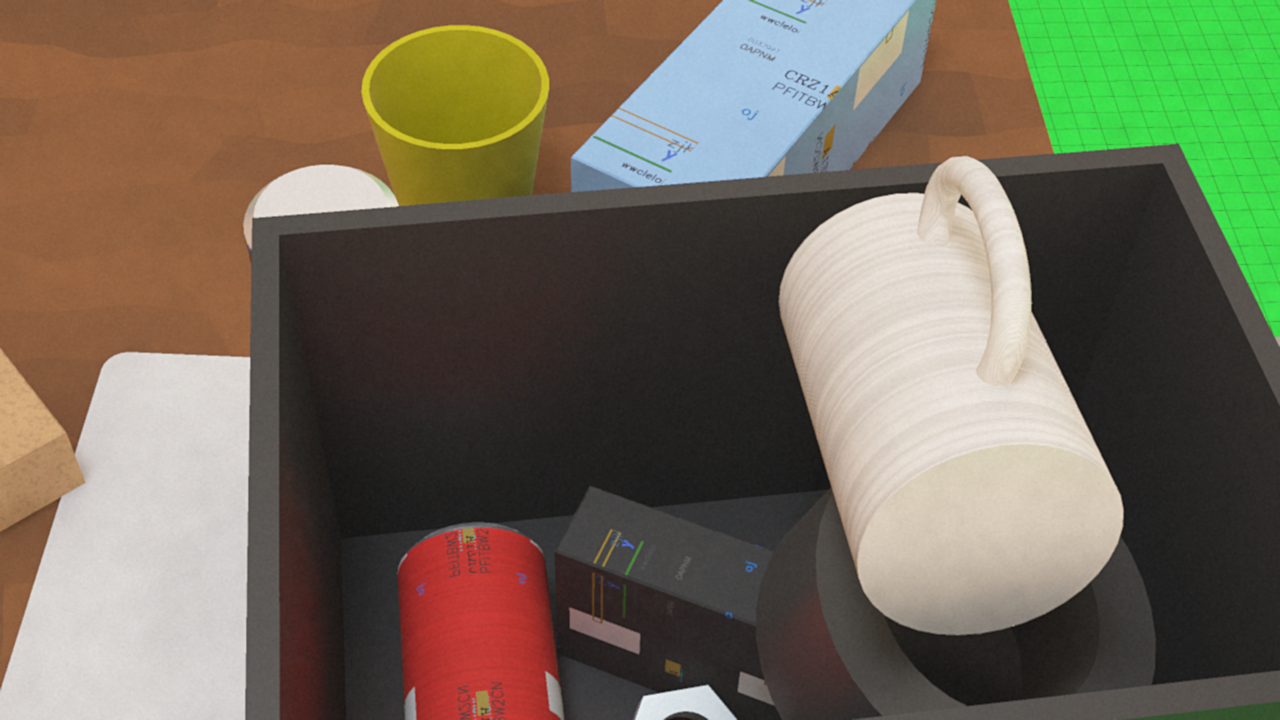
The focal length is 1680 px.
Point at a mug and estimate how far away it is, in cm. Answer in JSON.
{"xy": [945, 410], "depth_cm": 43.8}
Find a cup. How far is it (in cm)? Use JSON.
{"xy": [457, 107], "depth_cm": 74.7}
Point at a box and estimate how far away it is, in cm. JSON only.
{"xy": [661, 602], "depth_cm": 55.9}
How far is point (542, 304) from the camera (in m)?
0.559
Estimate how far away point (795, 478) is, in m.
0.656
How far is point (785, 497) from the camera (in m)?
0.663
